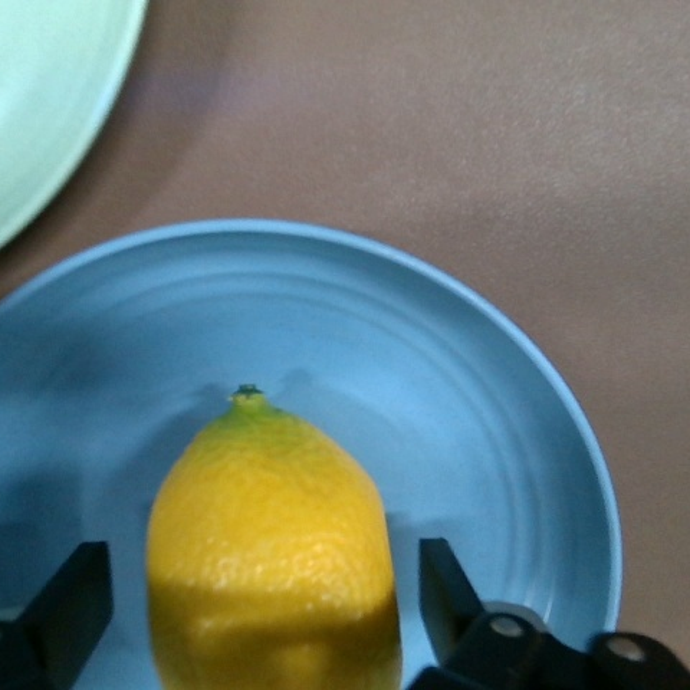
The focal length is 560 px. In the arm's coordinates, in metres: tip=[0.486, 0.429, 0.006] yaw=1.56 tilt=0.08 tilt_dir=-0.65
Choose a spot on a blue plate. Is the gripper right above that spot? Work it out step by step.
Blue plate: pixel (48, 430)
Where the gripper would land: (268, 535)
Offset right in the image ≈ -0.061 m
Offset up in the image ≈ 0.037 m
Image right, in the arm's axes = (cos(yaw), sin(yaw)) = (cos(1.56), sin(1.56)) = (0.011, 1.000)
Image up, in the arm's axes = (-sin(yaw), cos(yaw)) = (-1.000, 0.011)
Move = offset right · image right + offset up · image up = -0.061 · (0.011, 1.000) + 0.037 · (-1.000, 0.011) = (-0.038, -0.061) m
New position = tip + move = (0.486, 0.429) + (-0.038, -0.061) = (0.448, 0.368) m
Length of the move = √((-0.038)² + (-0.061)²) = 0.072 m
Lined up (within 0.02 m)? 0.072 ≥ 0.02, so no
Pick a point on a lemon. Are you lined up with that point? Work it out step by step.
Lemon: pixel (272, 578)
Where the gripper would land: (268, 535)
Offset right in the image ≈ 0.007 m
Offset up in the image ≈ 0.023 m, ignoring height (the point only appears below the landing spot because of the viewpoint)
Image right, in the arm's axes = (cos(yaw), sin(yaw)) = (cos(1.56), sin(1.56)) = (0.011, 1.000)
Image up, in the arm's axes = (-sin(yaw), cos(yaw)) = (-1.000, 0.011)
Move = offset right · image right + offset up · image up = 0.007 · (0.011, 1.000) + 0.023 · (-1.000, 0.011) = (-0.023, 0.007) m
New position = tip + move = (0.486, 0.429) + (-0.023, 0.007) = (0.463, 0.436) m
Length of the move = √((-0.023)² + 0.007²) = 0.024 m
Lined up (within 0.02 m)? 0.024 ≥ 0.02, so no
